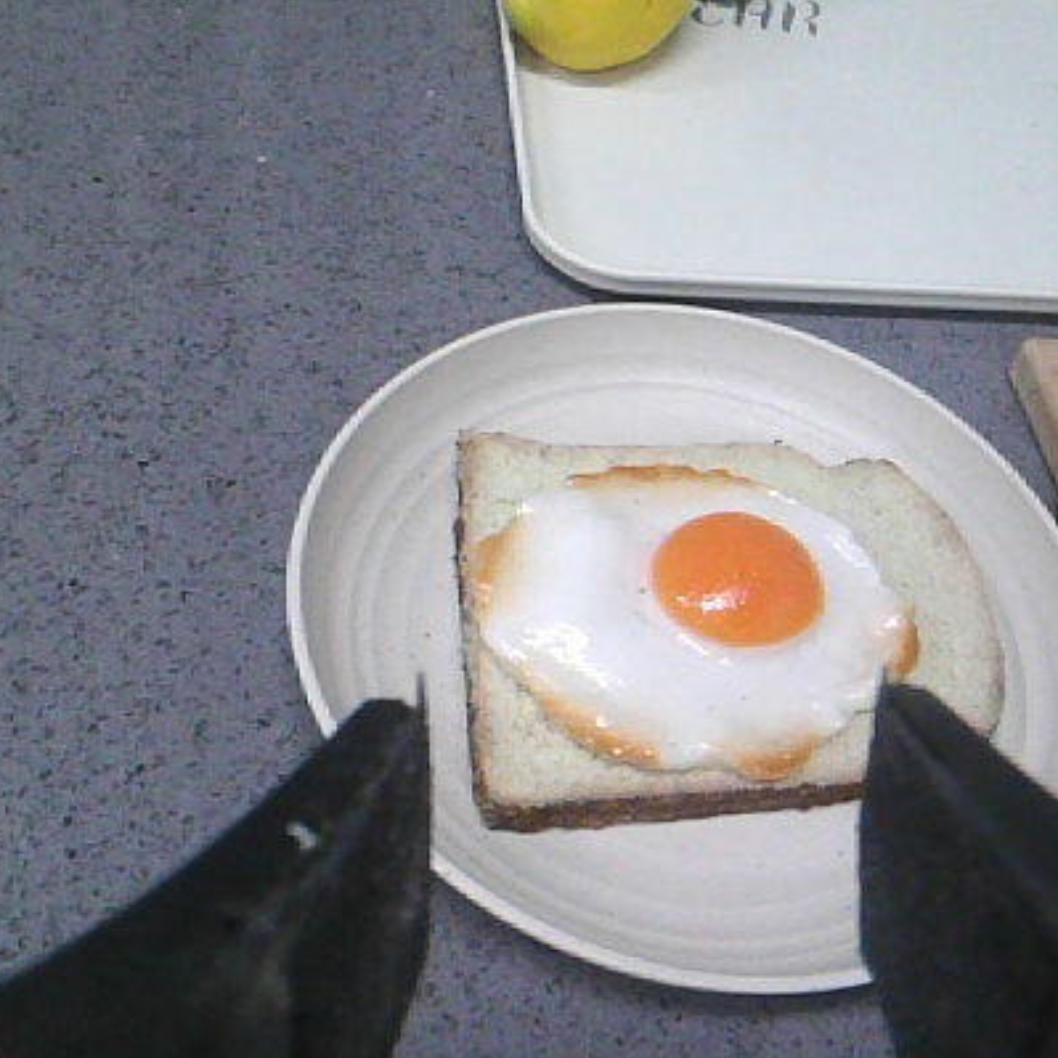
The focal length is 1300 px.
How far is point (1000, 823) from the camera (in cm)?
9.0
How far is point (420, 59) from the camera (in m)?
0.496
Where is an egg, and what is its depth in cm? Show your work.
Position in the image: (696, 621)
Opposite edges: (570, 484), (814, 746)
Apparent size = √((814 - 570)² + (746 - 484)²) = 358 px
Actual size ≈ 8.8 cm
Distance from the camera = focal length · actual size / apparent size = 1300 · 8.8 / 358 = 32.0 cm
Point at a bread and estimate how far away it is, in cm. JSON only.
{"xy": [542, 780], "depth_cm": 28.4}
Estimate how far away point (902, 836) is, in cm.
10.4
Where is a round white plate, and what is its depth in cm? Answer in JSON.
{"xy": [719, 902], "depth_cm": 28.7}
